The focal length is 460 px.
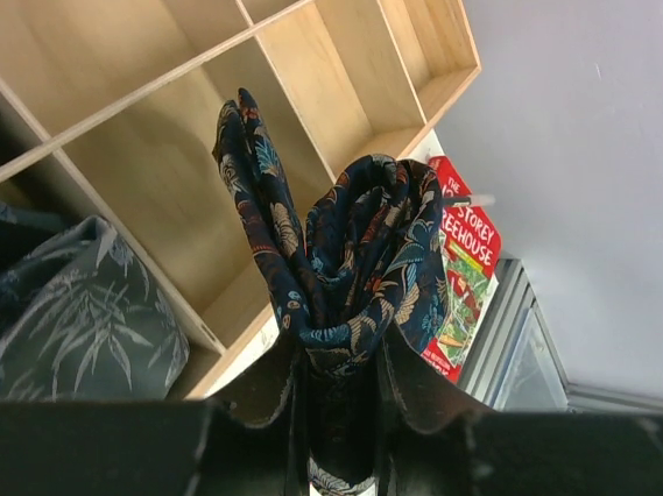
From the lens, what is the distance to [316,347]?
10.3 centimetres

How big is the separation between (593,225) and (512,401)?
0.767 feet

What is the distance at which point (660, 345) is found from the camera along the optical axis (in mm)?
553

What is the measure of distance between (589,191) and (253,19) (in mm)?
365

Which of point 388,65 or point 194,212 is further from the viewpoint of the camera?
point 388,65

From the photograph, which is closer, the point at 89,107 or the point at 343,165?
the point at 89,107

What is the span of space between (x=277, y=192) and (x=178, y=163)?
0.416 ft

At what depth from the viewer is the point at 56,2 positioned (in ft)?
0.666

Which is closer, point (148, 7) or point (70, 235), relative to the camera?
point (70, 235)

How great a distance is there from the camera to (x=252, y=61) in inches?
9.15

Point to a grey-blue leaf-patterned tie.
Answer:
(66, 330)

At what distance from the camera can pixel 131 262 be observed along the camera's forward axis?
168mm

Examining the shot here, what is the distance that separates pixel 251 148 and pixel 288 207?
0.102 feet

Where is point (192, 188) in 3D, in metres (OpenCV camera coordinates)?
(-0.074, -0.032, 0.248)

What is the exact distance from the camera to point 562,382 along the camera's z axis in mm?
687

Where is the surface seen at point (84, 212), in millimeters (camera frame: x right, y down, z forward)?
(-95, -14, 180)

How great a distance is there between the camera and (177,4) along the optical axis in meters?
0.233

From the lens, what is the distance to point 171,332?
18.5cm
